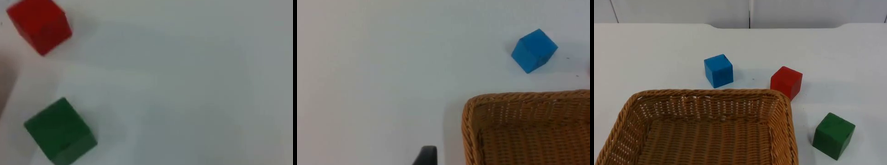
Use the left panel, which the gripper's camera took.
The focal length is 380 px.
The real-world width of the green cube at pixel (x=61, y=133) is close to 4.8 cm.
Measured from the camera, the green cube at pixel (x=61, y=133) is 36.8 cm away.
